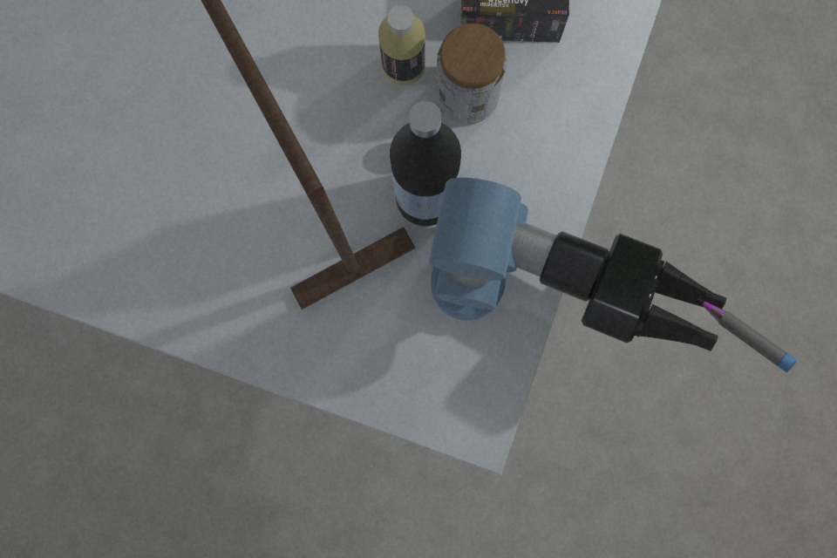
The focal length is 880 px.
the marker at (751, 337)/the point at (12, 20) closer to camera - The marker at (751, 337)
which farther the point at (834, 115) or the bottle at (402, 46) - The point at (834, 115)
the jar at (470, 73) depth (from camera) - 100.2 centimeters
